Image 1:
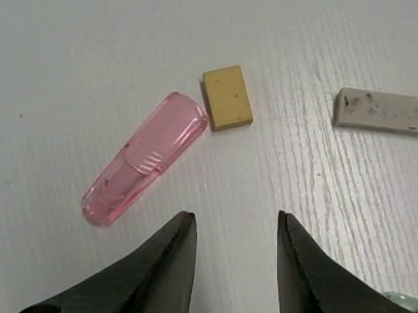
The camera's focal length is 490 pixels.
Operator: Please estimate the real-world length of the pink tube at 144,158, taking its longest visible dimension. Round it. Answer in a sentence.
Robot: I'd put the pink tube at 144,158 at 9 cm.
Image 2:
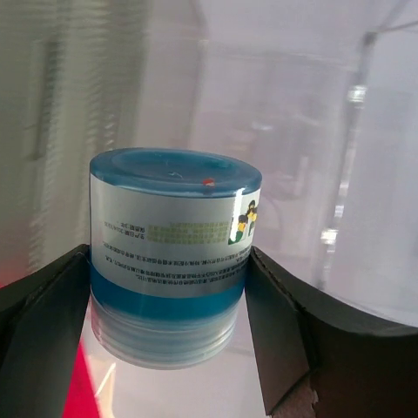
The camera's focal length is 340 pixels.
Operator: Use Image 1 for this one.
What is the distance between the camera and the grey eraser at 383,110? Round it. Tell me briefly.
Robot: About 28 cm.
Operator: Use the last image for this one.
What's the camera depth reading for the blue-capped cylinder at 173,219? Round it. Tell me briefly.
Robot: Approximately 10 cm.
